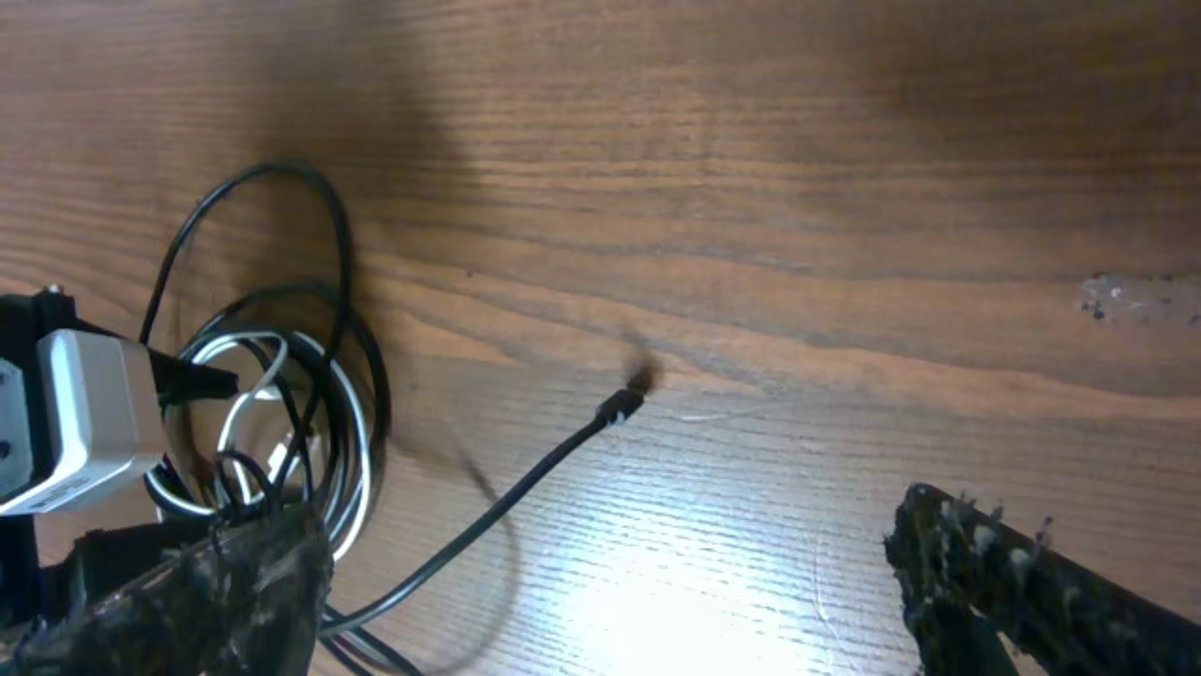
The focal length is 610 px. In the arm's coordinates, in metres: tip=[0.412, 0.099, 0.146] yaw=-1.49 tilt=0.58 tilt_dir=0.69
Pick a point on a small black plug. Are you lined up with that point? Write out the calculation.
Small black plug: at (625, 399)
Going straight down, the gripper lands at: (736, 439)
Gap right in the image ≈ -0.045 m
Gap up in the image ≈ 0.015 m
Image right, in the arm's axes = (cos(yaw), sin(yaw)) = (cos(-1.49), sin(-1.49)) = (0.081, -0.997)
Image up, in the arm's axes = (-sin(yaw), cos(yaw)) = (0.997, 0.081)
Move = gap right × image right + gap up × image up = -0.045 × (0.081, -0.997) + 0.015 × (0.997, 0.081) = (0.011, 0.046) m
Target = tip + move = (0.412, 0.099) + (0.011, 0.046) = (0.423, 0.145) m
Length of the move = √(0.011² + 0.046²) = 0.047 m
Lined up (within 0.02 m)? 0.047 ≥ 0.02, so no
